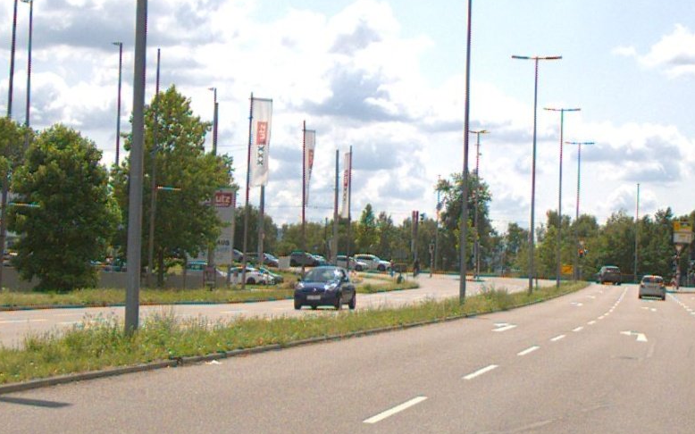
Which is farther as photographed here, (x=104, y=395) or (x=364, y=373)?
(x=364, y=373)

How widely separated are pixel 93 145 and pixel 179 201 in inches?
510

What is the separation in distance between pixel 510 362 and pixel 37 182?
41.0m

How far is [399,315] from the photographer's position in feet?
116

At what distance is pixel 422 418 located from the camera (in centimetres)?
1477

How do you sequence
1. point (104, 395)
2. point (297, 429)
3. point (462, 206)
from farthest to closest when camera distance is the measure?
point (462, 206) → point (104, 395) → point (297, 429)

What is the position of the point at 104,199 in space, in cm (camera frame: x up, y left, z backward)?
(73, 1052, -6208)

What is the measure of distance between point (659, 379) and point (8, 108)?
37.9 m

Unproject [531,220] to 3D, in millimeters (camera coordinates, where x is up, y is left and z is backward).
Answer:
(-143, -9641, -75976)

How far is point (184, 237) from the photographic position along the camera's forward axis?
72.8m

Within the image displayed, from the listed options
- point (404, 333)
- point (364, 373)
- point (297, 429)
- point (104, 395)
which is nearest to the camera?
point (297, 429)

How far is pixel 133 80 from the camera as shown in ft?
65.9

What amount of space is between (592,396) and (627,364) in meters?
6.39

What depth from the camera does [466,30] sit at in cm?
4935

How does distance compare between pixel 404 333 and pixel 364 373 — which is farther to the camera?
pixel 404 333

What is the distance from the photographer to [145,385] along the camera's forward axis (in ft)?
52.9

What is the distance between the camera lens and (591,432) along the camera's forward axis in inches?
559

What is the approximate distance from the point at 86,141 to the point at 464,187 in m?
21.1

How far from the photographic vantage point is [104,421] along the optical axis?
12771 mm

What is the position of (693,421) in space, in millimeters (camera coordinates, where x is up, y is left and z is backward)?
(-2133, -3787, -15838)

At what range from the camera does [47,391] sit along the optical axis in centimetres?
1488

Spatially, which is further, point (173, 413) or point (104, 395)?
point (104, 395)

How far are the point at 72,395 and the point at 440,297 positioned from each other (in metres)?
29.5
